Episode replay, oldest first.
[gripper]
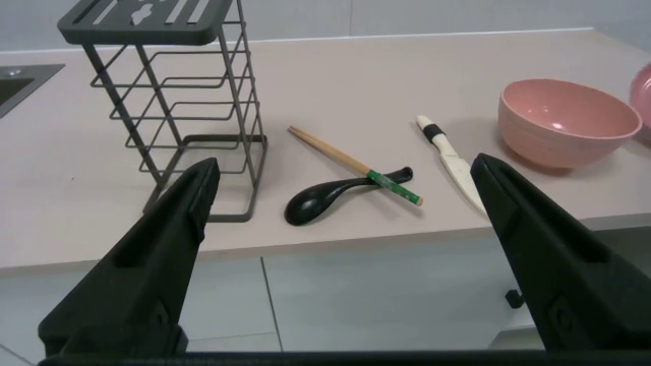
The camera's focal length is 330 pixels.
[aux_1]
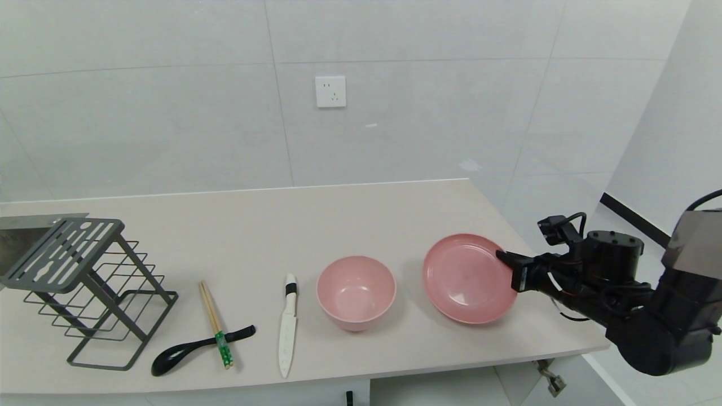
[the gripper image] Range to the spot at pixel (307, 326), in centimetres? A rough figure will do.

50 cm

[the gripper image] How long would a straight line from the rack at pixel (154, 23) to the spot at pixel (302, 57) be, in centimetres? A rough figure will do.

50 cm

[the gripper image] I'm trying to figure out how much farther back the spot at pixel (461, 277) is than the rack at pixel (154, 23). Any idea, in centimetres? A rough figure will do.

20 cm

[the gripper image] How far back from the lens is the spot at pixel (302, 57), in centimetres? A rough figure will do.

71 cm

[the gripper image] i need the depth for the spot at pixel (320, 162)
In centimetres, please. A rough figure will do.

44 cm

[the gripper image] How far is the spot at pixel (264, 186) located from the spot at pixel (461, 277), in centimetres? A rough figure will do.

28 cm

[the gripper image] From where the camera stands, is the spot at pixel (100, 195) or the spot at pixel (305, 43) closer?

the spot at pixel (100, 195)

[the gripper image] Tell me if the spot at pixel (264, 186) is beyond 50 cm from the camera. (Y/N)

N

